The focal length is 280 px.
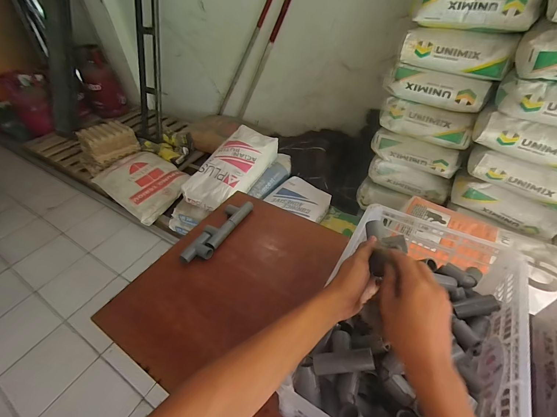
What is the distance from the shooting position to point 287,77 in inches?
77.31

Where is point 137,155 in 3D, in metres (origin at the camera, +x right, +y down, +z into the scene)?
(-0.989, -0.374, 1.954)

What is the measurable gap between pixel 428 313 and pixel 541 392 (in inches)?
14.12

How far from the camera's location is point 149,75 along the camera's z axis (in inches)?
86.35

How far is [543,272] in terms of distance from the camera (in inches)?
32.62

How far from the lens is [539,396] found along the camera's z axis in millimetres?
456

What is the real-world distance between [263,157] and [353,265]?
1070 millimetres

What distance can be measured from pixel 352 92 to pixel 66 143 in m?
2.241

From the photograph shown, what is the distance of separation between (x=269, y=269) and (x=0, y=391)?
135.6 centimetres

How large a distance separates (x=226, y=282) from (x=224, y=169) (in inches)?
30.80

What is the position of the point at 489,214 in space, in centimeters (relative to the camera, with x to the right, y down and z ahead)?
(80.1, 2.3, 105.5)

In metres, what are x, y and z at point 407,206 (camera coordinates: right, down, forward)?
(0.510, -0.009, 1.100)

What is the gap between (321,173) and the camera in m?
1.547

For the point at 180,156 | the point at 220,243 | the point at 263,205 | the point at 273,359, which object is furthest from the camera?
the point at 180,156

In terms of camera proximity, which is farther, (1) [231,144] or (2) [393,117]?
(1) [231,144]

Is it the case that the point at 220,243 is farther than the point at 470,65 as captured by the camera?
No

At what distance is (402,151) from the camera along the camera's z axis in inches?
46.52

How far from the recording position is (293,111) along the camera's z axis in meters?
2.092

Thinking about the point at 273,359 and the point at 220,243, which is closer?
the point at 273,359

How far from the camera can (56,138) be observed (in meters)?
2.288

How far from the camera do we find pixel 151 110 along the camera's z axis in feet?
7.605

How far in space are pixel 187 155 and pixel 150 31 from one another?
935 millimetres

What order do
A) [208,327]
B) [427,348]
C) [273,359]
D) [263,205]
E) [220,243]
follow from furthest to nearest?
[263,205]
[220,243]
[208,327]
[273,359]
[427,348]
